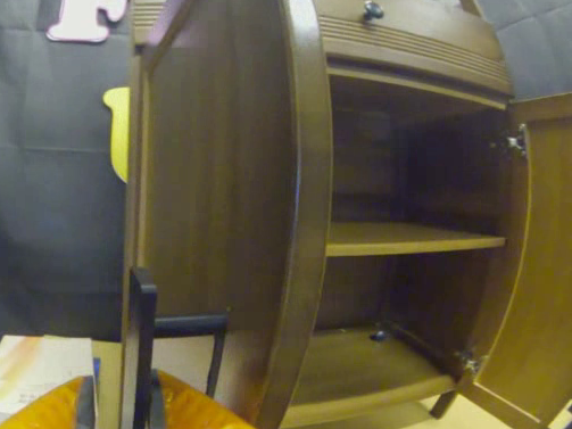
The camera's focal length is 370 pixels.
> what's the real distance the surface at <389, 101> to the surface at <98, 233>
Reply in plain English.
Straight-line distance, the surface at <389, 101> to the surface at <98, 233>: 30.3 inches.
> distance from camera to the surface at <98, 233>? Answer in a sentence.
The camera sees the surface at <98, 233> at a depth of 33.3 inches.
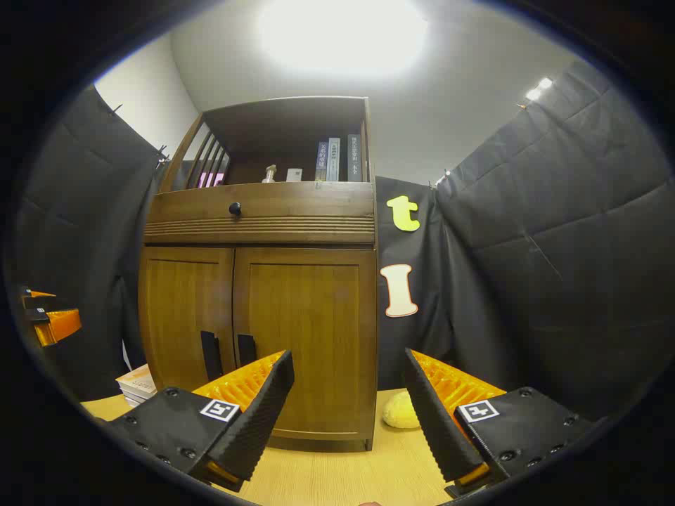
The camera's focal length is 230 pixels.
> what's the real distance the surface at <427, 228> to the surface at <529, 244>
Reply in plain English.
Straight-line distance, the surface at <427, 228> to the surface at <529, 244>: 32.0 inches.
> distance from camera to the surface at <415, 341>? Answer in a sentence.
The camera sees the surface at <415, 341> at a depth of 46.0 inches.
